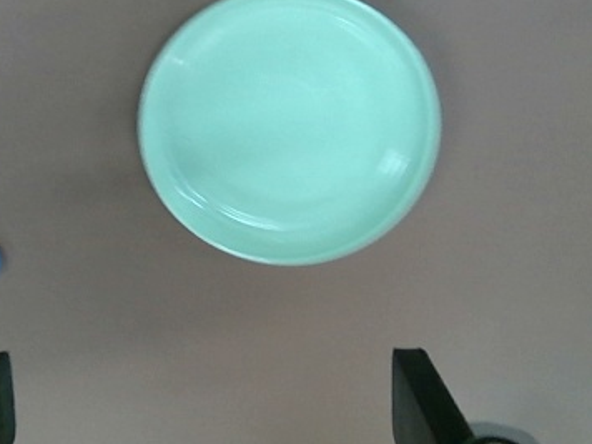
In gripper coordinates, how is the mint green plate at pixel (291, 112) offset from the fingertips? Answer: Should be 4.6 cm to the right, 3.7 cm up and 29.1 cm forward.
